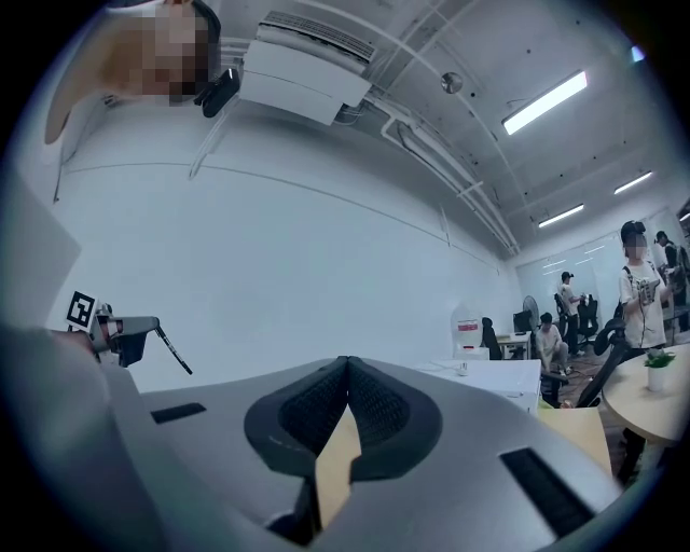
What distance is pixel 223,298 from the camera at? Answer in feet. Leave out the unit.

2.2

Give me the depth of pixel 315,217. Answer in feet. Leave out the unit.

3.4

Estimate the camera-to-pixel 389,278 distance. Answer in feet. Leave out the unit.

4.0

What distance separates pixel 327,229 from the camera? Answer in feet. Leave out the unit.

3.5

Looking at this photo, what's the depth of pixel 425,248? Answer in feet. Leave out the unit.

5.2

